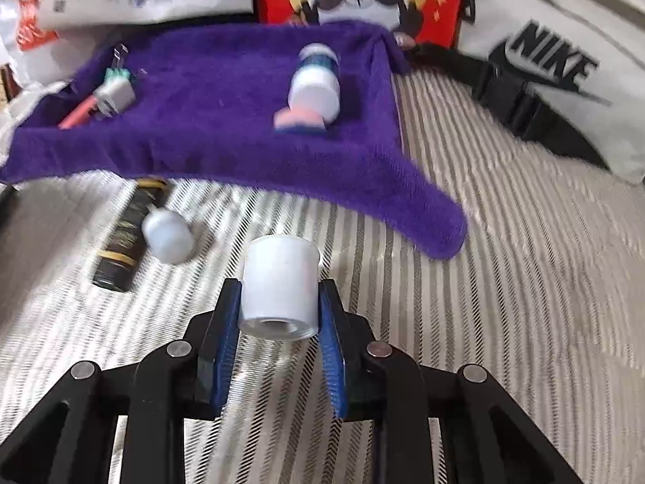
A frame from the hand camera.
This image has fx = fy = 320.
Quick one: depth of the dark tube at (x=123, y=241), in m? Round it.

0.17m, roughly.

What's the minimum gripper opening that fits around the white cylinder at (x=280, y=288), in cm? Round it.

About 3cm.

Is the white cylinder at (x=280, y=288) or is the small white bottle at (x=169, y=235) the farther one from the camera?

I'd go with the small white bottle.

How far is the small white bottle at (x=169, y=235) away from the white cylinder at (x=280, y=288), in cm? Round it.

Around 8cm, point to point.

